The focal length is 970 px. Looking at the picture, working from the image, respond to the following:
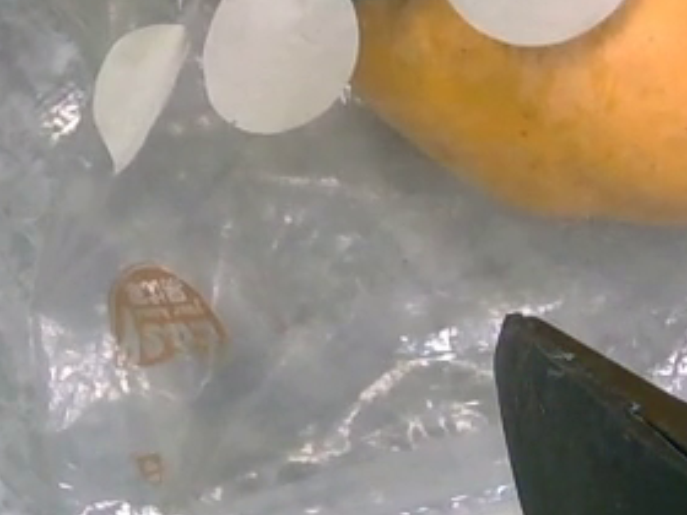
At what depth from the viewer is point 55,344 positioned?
0.717ft

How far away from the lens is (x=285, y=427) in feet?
0.690

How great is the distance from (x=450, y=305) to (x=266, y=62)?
0.080 meters

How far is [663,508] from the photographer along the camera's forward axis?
94mm

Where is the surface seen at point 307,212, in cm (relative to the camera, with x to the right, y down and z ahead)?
(-0.8, -1.0, 21.3)

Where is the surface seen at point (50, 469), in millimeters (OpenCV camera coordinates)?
(-67, 48, 216)

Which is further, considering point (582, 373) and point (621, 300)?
point (621, 300)

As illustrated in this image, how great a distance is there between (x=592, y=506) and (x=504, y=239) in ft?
0.326

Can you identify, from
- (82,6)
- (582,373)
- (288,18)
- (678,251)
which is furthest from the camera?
(82,6)

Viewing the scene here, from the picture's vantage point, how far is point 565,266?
8.08 inches

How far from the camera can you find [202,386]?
0.700 feet

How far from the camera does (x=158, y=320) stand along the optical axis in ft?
0.708

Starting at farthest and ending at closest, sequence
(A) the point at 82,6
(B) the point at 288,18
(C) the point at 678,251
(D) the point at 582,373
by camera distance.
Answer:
(A) the point at 82,6, (C) the point at 678,251, (B) the point at 288,18, (D) the point at 582,373

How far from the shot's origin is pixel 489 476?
0.204 metres

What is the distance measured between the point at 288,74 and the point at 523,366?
56mm

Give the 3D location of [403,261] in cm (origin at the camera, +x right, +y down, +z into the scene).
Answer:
(1.2, 0.1, 21.0)

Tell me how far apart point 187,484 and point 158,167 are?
0.234ft

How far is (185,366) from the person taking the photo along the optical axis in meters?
0.214

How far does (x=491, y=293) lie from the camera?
20.7 centimetres

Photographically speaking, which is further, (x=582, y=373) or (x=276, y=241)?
(x=276, y=241)

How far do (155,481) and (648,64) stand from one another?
0.442 ft
